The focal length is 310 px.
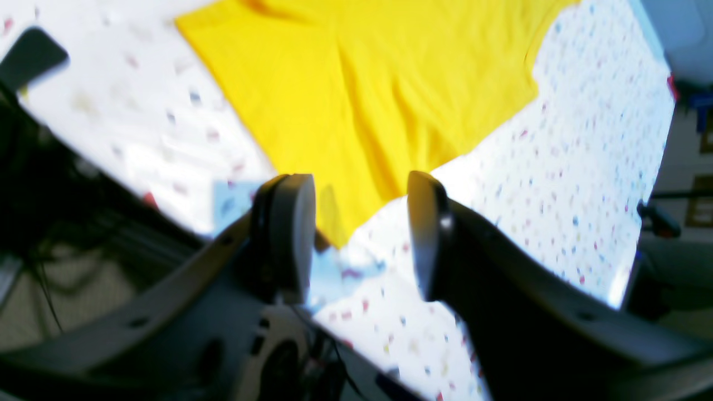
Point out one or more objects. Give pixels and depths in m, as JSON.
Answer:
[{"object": "yellow cloth", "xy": [362, 112], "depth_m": 0.261}]

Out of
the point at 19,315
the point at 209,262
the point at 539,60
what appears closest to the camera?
the point at 209,262

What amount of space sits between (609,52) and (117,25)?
0.634m

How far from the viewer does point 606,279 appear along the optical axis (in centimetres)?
45.2

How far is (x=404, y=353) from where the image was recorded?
0.943ft

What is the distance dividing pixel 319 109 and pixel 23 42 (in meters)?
0.175

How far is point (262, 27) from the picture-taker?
0.224m

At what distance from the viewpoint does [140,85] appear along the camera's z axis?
197 mm

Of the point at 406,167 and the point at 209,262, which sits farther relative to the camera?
the point at 406,167

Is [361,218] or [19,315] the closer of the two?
[361,218]

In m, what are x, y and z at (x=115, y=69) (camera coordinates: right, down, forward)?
(-0.153, -0.083, 0.191)

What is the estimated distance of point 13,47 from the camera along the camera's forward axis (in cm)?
16.3

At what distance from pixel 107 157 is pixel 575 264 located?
1.707 ft

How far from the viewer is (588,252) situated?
1.418 ft

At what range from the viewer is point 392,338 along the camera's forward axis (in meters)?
0.281

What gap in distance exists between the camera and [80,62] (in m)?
0.182

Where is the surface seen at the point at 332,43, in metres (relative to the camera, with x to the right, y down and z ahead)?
(-0.021, -0.129, 0.249)

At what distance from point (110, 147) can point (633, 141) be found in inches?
27.69
